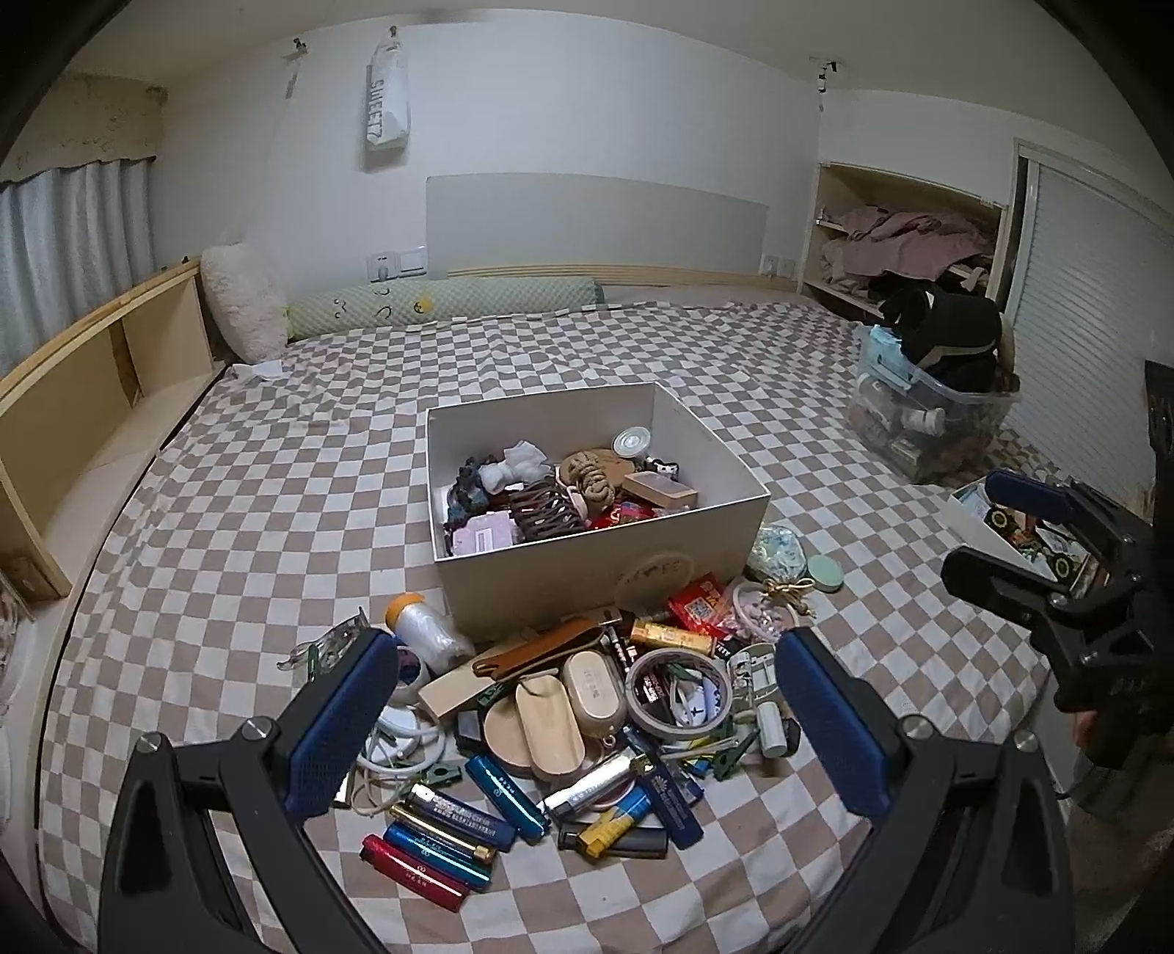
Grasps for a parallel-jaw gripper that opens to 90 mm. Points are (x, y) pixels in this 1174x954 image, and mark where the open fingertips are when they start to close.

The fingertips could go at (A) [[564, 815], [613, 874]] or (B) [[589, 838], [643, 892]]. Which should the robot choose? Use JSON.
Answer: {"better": "A", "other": "finger_hits_object"}

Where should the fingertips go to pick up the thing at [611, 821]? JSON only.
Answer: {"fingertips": [[562, 816], [627, 865]]}

